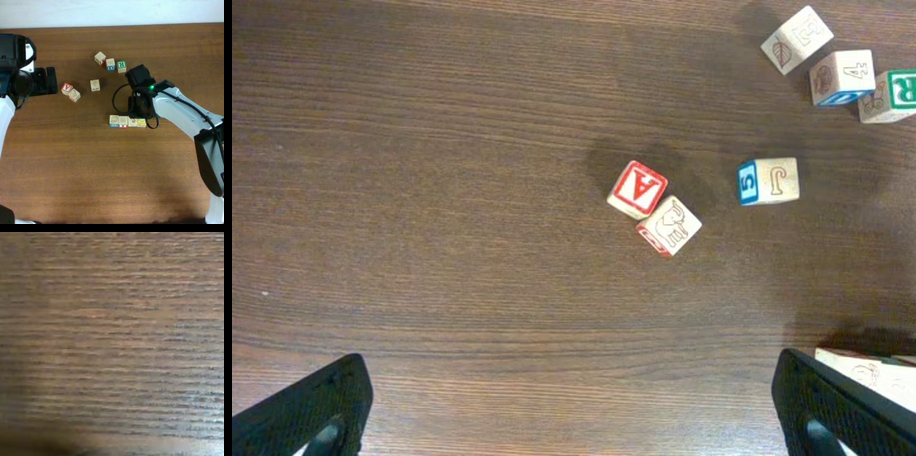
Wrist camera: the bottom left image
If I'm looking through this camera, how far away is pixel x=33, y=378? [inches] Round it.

5 in.

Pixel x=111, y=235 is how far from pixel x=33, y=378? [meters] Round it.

0.05 m.

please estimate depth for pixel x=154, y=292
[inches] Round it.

4 in.

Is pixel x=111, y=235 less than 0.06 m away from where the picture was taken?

No.

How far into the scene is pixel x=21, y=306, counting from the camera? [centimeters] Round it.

11 cm.

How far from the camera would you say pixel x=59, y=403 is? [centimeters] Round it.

12 cm.

